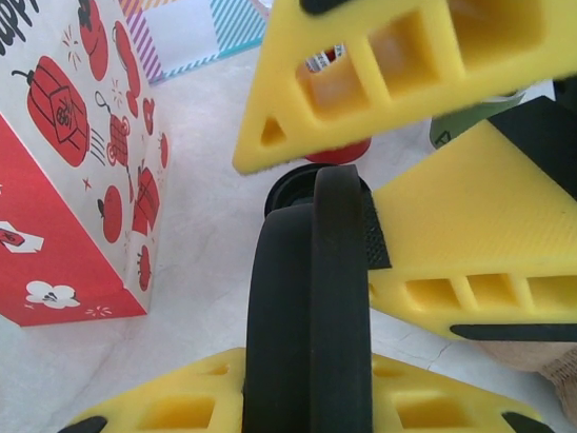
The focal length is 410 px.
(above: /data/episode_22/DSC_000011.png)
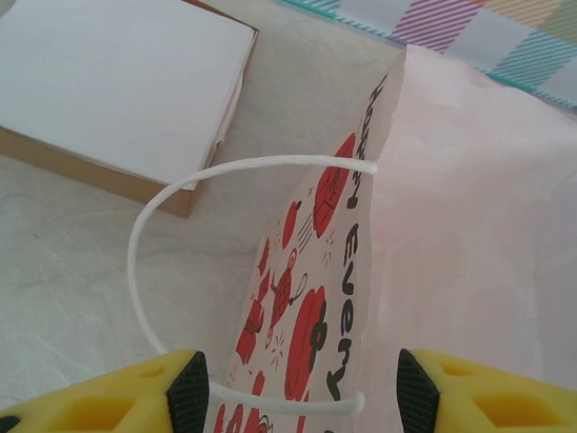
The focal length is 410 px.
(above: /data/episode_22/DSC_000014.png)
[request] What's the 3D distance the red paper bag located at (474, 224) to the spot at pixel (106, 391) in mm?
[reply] 245
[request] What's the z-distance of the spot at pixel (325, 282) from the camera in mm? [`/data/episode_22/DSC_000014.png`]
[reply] 164
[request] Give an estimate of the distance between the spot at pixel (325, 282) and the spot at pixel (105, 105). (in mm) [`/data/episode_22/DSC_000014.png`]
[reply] 280
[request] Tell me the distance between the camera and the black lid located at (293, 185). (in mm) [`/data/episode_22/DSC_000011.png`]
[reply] 357
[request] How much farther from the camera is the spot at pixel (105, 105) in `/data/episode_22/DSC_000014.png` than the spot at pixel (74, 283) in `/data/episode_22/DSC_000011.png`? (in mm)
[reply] 56
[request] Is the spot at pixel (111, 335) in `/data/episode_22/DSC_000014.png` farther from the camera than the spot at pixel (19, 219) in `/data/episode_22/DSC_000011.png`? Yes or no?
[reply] yes
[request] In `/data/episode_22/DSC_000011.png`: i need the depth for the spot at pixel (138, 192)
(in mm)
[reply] 347
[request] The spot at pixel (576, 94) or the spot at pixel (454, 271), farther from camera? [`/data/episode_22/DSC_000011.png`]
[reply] spot at pixel (576, 94)
